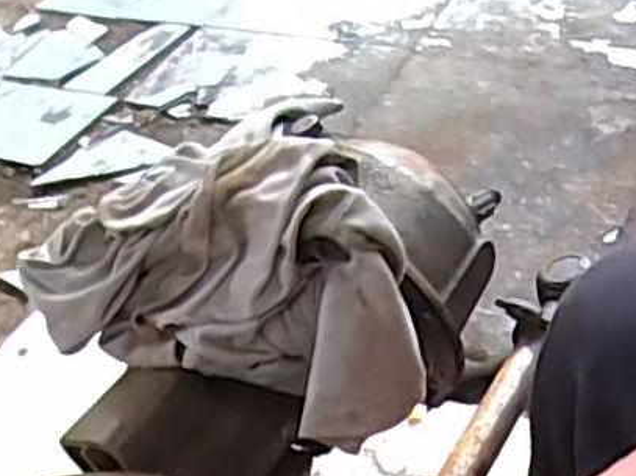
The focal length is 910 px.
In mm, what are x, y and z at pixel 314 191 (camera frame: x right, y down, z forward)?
(-2, -24, 464)

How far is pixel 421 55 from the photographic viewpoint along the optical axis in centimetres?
139.3

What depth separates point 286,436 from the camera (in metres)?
0.537

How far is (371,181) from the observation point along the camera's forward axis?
57.9cm

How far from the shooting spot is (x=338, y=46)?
145.9cm

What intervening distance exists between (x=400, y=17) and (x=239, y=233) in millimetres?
1085

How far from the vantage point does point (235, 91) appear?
1406 mm

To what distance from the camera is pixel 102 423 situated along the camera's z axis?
0.495 m

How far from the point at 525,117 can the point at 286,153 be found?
81.1 cm

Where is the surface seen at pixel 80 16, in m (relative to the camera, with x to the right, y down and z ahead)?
(-0.430, -0.402, 1.656)

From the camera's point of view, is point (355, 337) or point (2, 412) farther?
point (2, 412)

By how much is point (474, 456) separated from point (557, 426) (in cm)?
6.9

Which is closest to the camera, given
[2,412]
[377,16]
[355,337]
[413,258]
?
[355,337]

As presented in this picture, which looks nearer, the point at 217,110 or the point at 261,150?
the point at 261,150

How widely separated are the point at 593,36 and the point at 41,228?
850 millimetres

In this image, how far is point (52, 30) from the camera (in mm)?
1634

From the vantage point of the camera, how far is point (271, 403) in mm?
538

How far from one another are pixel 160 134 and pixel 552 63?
589mm

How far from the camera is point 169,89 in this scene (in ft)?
4.694

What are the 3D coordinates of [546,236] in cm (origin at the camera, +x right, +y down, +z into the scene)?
(26.2, -0.2, 103.4)

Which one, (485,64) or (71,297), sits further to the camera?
(485,64)

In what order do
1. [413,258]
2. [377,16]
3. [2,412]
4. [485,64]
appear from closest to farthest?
[413,258]
[2,412]
[485,64]
[377,16]

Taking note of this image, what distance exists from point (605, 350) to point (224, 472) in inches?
9.35
